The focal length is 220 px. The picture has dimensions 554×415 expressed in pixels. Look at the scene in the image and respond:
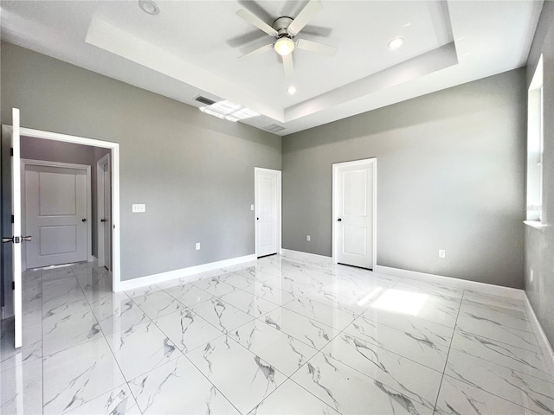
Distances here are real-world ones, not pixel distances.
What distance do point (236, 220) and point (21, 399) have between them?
354 centimetres

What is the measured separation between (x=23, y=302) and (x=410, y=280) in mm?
5458

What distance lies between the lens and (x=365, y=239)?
14.0 feet

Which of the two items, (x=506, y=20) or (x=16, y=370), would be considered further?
(x=506, y=20)

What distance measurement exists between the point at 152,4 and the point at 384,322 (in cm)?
402

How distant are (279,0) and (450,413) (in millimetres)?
3516

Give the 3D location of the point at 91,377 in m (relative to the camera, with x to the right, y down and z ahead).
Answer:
(-1.35, 1.24, 1.61)

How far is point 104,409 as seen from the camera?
1351mm

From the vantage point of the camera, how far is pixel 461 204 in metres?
3.23

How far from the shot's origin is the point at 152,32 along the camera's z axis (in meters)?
2.55

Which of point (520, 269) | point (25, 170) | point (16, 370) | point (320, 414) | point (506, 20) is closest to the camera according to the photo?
point (320, 414)

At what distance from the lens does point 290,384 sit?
1.54m

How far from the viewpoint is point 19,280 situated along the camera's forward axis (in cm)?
193

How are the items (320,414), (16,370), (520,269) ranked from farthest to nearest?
(520,269)
(16,370)
(320,414)

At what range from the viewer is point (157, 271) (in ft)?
11.8

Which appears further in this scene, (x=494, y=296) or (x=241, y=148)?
(x=241, y=148)

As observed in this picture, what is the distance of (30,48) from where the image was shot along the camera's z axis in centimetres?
256

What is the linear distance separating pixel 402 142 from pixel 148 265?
4667 mm

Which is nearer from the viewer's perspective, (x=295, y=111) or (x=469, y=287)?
(x=469, y=287)

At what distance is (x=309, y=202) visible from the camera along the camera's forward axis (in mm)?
5137

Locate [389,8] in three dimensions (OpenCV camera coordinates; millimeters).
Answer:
(1133, -2001, 2211)

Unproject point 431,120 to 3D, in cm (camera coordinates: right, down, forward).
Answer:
(242, -136, 345)

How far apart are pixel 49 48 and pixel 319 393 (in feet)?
14.4
